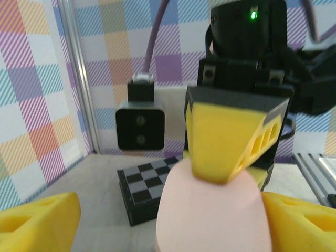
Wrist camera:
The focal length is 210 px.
Q1. What's the distance between the case at (212, 210) and the point at (60, 166)? Report lengths in centimetres.
A1. 72.9

Q2. Judging by depth only, is the case at (212, 210) nearer to the viewer than the point at (300, 77)?
A2. Yes

Q3. How far is the point at (313, 170) from where the picture was taken? Report lengths in centimetres.
A3. 56.6

Q4. Now find how far the point at (156, 182) is from the point at (313, 170). Report lengths in centimetres.
A4. 43.6

Q5. Checking: how far is the point at (121, 27) from my camera right now? Report lengths in centimetres.
A5. 68.2

Q6. Does the point at (156, 182) lie farther from the camera than the point at (320, 45)?
A6. Yes

Q7. What distance is the point at (24, 219) from the camera at? Report lengths in centimetres.
A7. 7.1

